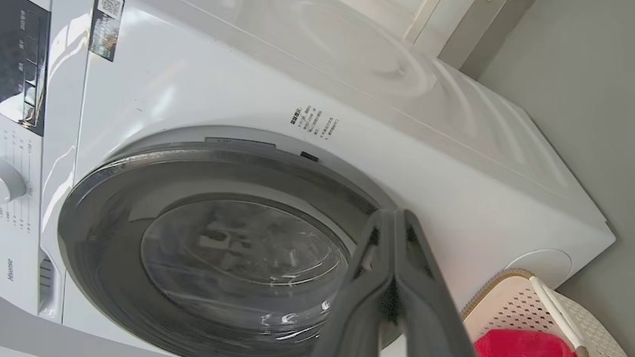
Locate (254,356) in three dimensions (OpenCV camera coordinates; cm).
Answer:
(-10.4, 29.9, 66.8)

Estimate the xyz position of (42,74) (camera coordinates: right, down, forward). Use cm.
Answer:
(-29.3, -11.2, 43.6)

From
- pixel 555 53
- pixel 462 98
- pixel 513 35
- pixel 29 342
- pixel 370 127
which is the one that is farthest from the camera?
pixel 29 342

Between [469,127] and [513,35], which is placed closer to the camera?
[469,127]

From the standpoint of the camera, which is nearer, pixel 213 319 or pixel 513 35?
pixel 213 319

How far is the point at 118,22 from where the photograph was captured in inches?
15.19

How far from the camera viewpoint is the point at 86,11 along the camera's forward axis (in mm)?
386

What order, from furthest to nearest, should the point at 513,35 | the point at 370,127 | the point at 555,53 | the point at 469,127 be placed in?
1. the point at 513,35
2. the point at 555,53
3. the point at 469,127
4. the point at 370,127

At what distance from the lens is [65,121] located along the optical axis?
1.529 feet

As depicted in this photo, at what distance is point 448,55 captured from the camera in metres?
1.151

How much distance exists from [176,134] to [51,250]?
0.315 meters

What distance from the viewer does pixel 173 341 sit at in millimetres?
656

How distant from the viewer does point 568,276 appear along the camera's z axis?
1.719ft

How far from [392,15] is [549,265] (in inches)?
37.04

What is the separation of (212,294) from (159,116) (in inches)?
13.49

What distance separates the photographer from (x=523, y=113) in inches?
28.00

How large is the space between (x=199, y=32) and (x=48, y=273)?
49.1cm

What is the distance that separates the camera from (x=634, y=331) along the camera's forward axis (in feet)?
1.414

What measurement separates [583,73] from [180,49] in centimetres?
73.9

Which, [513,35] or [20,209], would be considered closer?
[20,209]

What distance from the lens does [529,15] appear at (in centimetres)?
95.4

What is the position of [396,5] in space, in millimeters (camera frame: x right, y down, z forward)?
(247, -556, 1158)

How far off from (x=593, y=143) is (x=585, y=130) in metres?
0.037
